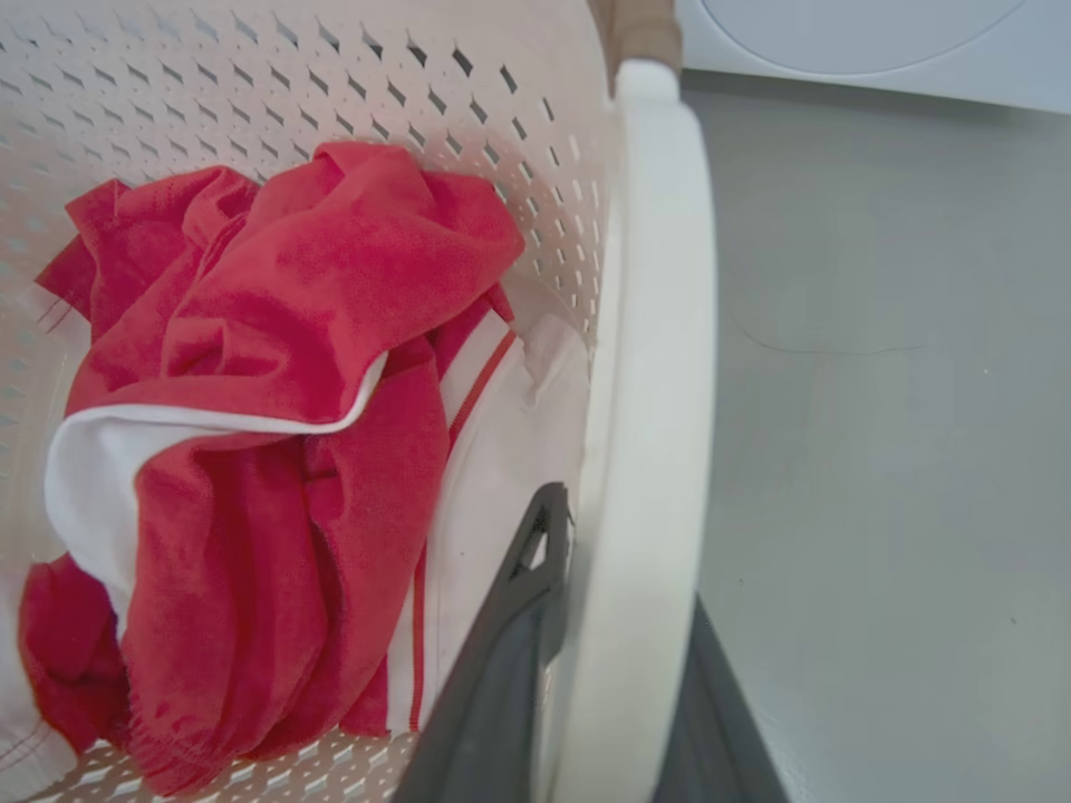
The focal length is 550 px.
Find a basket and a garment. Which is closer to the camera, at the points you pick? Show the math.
Basket: at (38, 96), depth ≈ 16.4 cm
Garment: at (286, 299), depth ≈ 14.0 cm
Depths: 14.0 < 16.4
Closer to the camera: garment
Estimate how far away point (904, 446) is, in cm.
20.9
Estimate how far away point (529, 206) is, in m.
0.17
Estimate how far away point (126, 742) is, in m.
0.16
